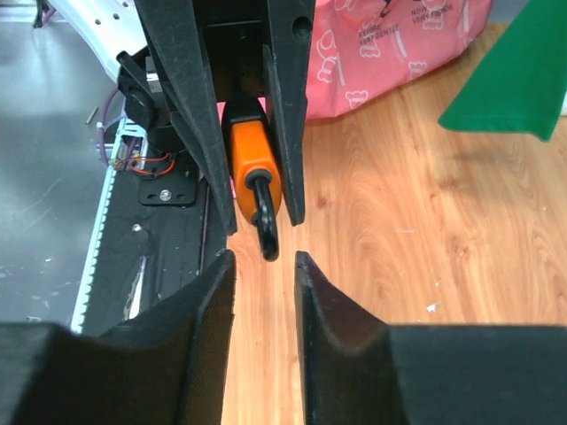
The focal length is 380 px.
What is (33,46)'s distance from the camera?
0.60m

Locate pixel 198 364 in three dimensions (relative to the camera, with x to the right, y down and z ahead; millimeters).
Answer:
(-18, 32, 79)

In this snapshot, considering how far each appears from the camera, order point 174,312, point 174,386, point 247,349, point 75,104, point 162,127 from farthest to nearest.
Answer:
point 75,104 > point 162,127 > point 247,349 > point 174,312 > point 174,386

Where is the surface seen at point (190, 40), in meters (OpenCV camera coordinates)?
(-0.034, -0.064, 0.139)

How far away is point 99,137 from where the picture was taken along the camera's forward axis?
508 mm

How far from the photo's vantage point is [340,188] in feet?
1.59

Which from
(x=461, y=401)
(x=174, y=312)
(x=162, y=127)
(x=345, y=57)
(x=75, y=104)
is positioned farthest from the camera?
(x=75, y=104)

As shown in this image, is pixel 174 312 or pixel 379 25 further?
pixel 379 25

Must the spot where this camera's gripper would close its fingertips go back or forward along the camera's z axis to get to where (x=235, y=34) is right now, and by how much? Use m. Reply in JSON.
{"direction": "forward", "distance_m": 0.019}

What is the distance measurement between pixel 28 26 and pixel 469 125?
2.264 feet

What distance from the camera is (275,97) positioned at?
0.15 meters

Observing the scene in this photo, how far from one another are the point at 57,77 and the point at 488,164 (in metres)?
0.63

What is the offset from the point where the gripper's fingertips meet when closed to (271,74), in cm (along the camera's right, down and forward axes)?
(0.2, -7.4, 0.3)

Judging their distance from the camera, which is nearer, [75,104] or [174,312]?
[174,312]

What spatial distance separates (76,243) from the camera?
0.44 metres

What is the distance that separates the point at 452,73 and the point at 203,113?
0.55 m

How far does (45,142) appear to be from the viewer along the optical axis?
507 millimetres

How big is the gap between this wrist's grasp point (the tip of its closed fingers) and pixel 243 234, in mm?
306

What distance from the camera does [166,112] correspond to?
39.2 centimetres

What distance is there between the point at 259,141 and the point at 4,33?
2.252 ft

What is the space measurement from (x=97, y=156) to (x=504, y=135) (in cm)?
55.5

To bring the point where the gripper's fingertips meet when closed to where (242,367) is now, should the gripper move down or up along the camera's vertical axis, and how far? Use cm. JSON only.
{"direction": "down", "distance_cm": 13.8}

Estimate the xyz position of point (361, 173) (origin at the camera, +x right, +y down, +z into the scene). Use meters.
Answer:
(0.100, -0.050, 0.494)

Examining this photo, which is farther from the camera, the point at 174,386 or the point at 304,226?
the point at 304,226

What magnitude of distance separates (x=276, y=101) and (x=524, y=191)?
1.493ft

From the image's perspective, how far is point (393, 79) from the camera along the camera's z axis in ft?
1.73

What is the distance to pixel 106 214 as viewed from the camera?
0.46 metres
